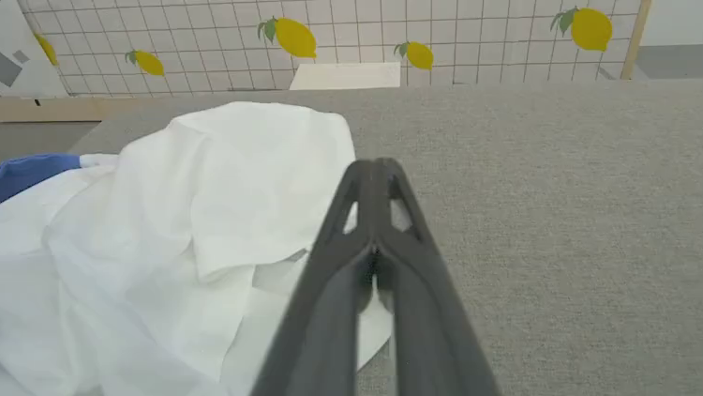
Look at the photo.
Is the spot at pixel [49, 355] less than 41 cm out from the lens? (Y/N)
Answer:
Y
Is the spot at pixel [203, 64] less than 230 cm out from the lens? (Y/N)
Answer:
Y
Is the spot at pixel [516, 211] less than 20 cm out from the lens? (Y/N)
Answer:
N
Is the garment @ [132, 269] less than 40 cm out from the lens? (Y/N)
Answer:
Y
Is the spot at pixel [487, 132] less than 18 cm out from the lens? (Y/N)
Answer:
N
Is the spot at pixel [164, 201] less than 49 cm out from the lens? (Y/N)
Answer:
Y
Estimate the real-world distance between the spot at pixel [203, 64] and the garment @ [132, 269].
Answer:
about 85.8 cm
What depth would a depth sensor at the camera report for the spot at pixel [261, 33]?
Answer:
about 91.0 cm
